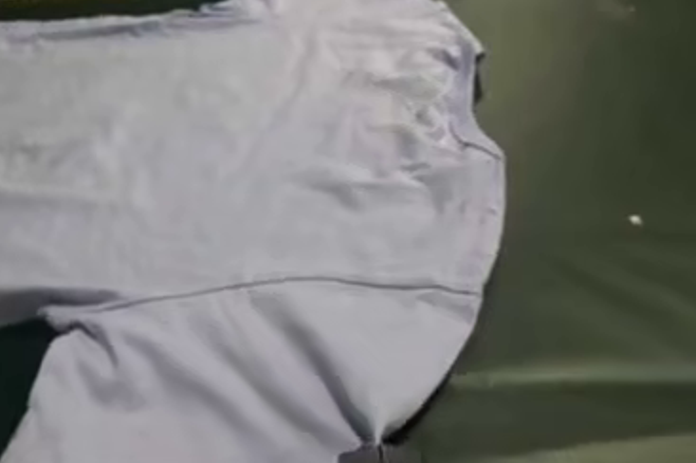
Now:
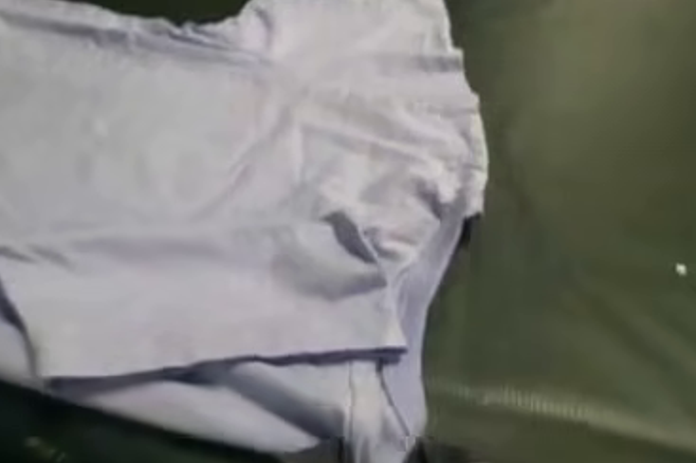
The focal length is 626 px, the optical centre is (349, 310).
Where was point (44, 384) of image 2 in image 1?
moved
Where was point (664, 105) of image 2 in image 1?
[577, 80]
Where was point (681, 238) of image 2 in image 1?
[626, 193]
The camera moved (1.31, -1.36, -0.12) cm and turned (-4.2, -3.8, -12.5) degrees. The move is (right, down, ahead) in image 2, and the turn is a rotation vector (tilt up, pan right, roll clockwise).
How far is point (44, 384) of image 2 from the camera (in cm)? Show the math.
In image 1: it moved, so can't triangulate
Estimated depth ~ 27.4 cm
